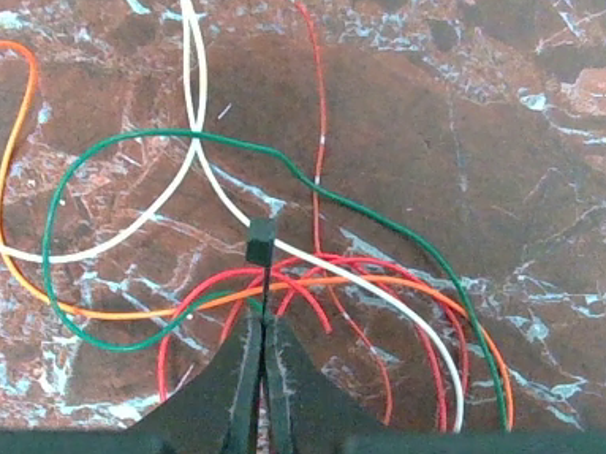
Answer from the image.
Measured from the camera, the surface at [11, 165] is 20.4 centimeters away.
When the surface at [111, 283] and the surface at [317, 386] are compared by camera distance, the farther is the surface at [111, 283].
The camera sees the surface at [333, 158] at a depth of 22.4 centimeters.
